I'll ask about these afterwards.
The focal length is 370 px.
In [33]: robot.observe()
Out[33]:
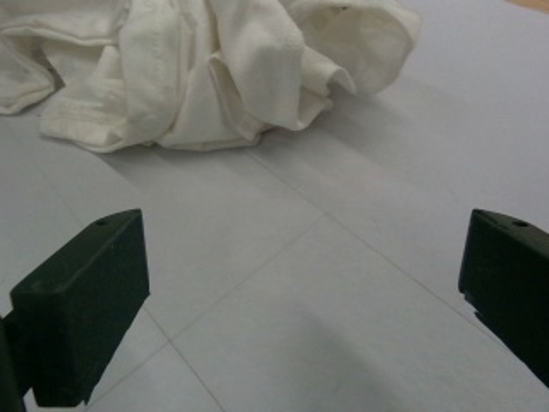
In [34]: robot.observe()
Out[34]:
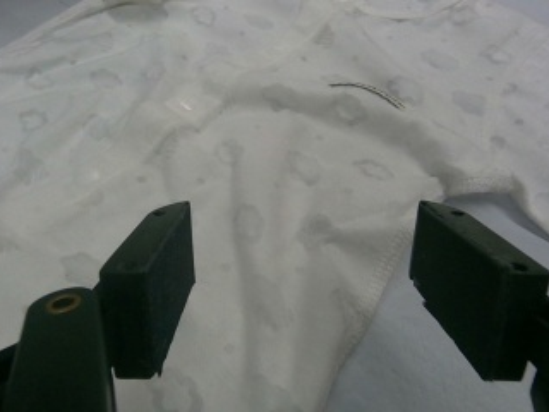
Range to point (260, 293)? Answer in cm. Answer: The camera depth at point (260, 293) is 13.1 centimetres.
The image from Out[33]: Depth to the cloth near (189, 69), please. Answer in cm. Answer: Relative to the camera, the cloth near (189, 69) sits at a depth of 18.2 centimetres.
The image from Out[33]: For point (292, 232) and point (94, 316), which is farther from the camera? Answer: Of point (292, 232) and point (94, 316), the one sitting further away is point (292, 232).
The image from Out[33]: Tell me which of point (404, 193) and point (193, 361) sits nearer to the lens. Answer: For point (404, 193) versus point (193, 361), closer to the camera is point (193, 361).
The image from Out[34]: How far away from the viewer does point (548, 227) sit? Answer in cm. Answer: Point (548, 227) is at a depth of 14.7 centimetres.
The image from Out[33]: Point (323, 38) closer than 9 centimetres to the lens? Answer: No.
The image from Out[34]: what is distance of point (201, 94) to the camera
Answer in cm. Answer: The depth of point (201, 94) is 18.7 centimetres.
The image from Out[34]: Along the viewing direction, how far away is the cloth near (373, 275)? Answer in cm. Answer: The distance between the lens and the cloth near (373, 275) is 13.6 centimetres.
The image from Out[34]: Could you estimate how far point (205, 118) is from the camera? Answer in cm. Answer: The estimated depth of point (205, 118) from the camera is 17.9 centimetres.
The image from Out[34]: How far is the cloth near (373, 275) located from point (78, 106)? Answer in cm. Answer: A straight line from the cloth near (373, 275) to point (78, 106) would be 16.4 centimetres long.
